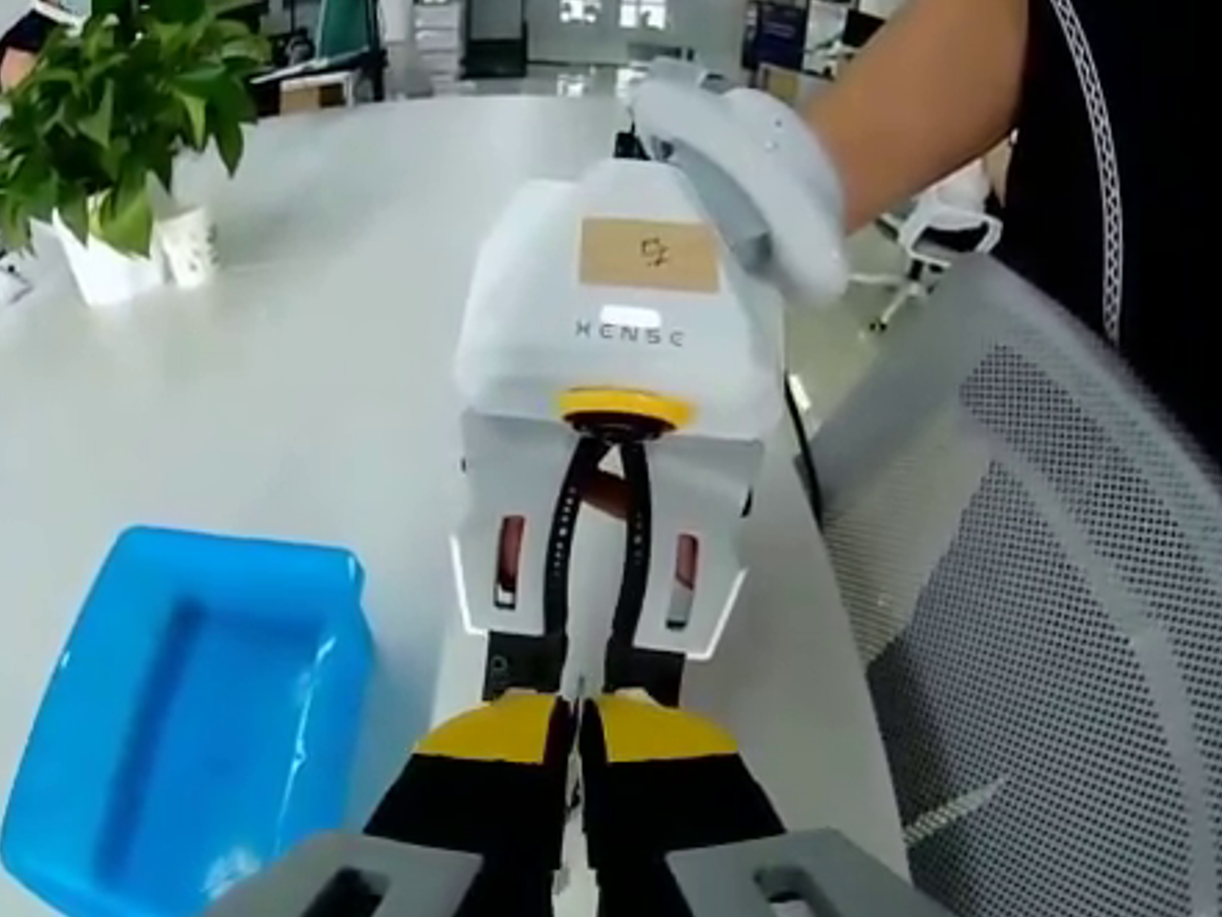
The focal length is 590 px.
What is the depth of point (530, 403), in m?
0.113
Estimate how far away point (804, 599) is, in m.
0.255
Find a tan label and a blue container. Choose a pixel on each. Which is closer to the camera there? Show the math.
Tan label: at (624, 250), depth ≈ 10.1 cm
Blue container: at (200, 718), depth ≈ 18.8 cm
Compare the depths: 10.1 < 18.8
Answer: tan label
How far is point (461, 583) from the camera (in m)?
0.161
